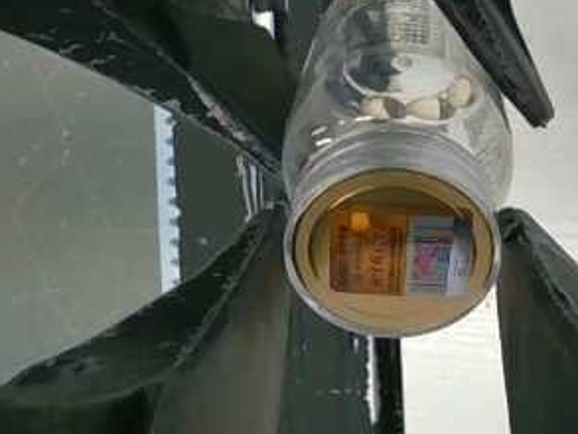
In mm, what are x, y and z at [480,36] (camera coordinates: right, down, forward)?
(40, -38, 156)

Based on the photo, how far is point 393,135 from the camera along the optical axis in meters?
0.136

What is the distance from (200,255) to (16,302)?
0.144 meters

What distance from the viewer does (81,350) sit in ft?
0.289

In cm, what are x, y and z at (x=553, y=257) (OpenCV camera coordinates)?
(4.0, 0.6, 11.3)

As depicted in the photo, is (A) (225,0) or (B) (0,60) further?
(B) (0,60)

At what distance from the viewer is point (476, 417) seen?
13.66 inches

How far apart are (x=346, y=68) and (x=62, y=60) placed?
0.340 meters

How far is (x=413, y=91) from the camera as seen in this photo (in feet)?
0.485

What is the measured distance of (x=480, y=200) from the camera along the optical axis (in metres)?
0.130

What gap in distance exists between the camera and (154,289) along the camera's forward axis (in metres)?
0.437

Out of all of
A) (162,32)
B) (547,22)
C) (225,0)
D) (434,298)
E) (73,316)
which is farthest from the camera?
(73,316)

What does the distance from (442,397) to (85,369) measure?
0.297 metres

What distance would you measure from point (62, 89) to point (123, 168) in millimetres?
65

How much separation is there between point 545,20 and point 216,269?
24.8 centimetres

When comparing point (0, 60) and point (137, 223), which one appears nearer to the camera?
point (137, 223)

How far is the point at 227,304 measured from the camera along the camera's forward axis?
0.100m

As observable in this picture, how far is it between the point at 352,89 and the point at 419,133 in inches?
0.84

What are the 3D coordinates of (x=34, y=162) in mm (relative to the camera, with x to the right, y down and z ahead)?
(-148, -34, 481)

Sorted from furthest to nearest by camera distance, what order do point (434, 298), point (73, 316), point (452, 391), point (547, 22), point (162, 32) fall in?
point (73, 316), point (452, 391), point (547, 22), point (162, 32), point (434, 298)

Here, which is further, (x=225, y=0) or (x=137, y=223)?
(x=137, y=223)

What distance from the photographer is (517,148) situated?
32.4 cm

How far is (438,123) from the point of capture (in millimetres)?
143
